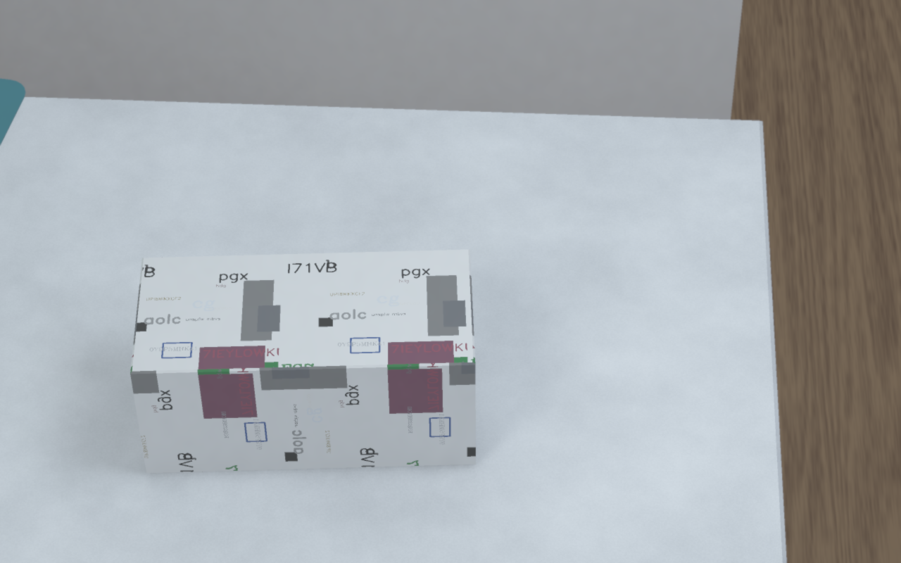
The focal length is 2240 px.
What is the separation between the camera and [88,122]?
1144 mm

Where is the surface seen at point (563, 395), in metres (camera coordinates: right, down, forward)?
(0.051, 0.051, 1.008)

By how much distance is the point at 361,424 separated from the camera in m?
0.958

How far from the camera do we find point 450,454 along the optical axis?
38.34 inches

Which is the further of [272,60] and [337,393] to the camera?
[272,60]

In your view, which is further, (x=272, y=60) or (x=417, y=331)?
(x=272, y=60)

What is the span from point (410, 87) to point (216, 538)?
2.026ft

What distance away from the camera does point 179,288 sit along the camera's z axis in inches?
38.04

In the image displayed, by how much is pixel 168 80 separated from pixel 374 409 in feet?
2.053

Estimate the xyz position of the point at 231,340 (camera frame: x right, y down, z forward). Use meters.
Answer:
(-0.092, 0.025, 0.944)

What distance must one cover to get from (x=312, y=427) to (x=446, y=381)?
64mm

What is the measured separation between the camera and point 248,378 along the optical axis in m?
0.936

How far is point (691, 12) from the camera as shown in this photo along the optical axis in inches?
57.36

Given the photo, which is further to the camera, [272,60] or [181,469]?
[272,60]

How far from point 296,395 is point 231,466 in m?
0.055

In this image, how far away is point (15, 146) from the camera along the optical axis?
1132mm

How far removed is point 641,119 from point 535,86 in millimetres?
374

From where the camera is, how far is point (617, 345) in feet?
3.377

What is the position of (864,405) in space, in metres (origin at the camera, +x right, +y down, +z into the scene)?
(0.387, 0.115, 2.095)

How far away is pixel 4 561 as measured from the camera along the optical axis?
0.945 m

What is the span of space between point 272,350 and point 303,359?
0.015 meters
